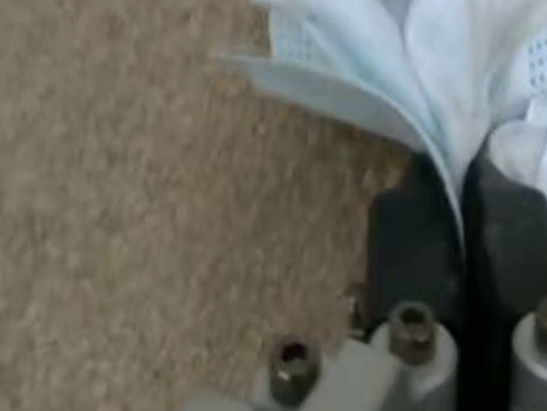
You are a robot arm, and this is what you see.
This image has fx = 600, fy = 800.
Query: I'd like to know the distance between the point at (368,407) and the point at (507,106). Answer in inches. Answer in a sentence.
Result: Between the point at (368,407) and the point at (507,106), the distance is 2.6 inches.
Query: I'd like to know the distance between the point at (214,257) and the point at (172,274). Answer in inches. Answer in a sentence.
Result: Between the point at (214,257) and the point at (172,274), the distance is 0.4 inches.
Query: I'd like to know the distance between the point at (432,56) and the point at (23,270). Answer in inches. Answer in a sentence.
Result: Between the point at (432,56) and the point at (23,270), the distance is 3.7 inches.
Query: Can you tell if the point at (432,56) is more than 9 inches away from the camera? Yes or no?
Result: No
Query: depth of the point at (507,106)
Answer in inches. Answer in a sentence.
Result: The point at (507,106) has a depth from the camera of 4.6 inches.
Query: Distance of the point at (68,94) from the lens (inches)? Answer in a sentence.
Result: The depth at the point at (68,94) is 5.5 inches.
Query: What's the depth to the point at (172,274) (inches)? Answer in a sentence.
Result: The estimated depth of the point at (172,274) from the camera is 5.3 inches.
